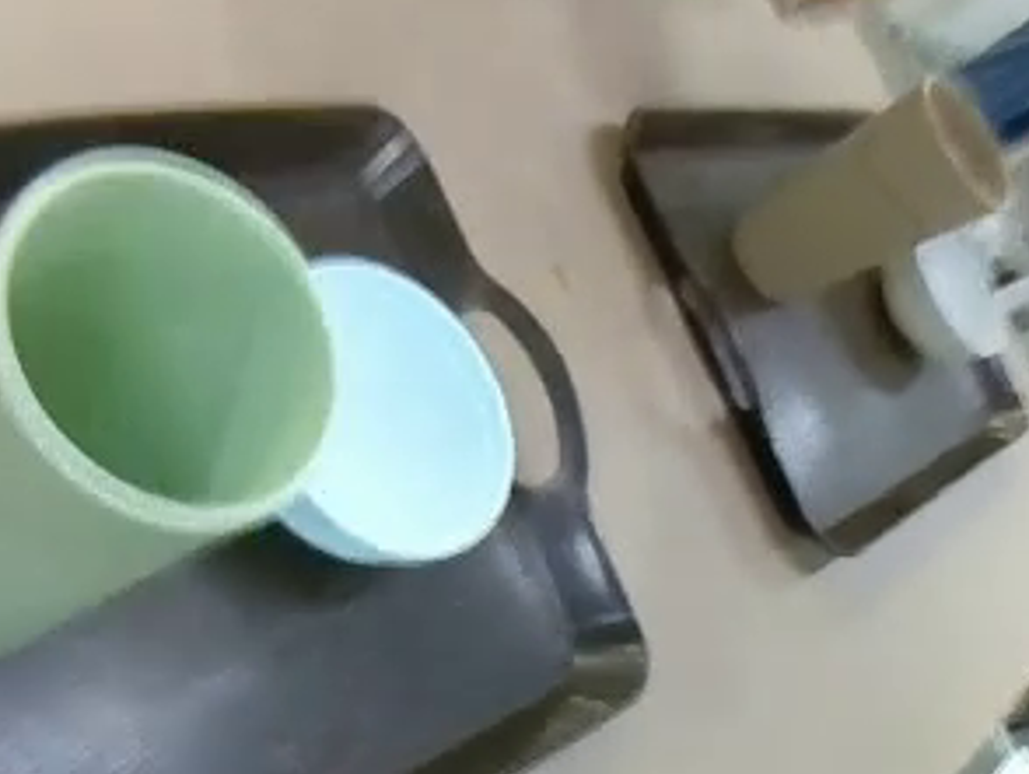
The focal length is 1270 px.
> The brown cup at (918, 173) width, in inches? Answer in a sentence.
The physical width of the brown cup at (918, 173) comes out to 3.0 in.
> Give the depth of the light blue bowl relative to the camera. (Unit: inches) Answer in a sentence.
The z-distance from the camera to the light blue bowl is 17.5 in.
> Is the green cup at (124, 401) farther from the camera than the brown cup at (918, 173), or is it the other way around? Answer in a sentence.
Of the green cup at (124, 401) and the brown cup at (918, 173), the one sitting further away is the brown cup.
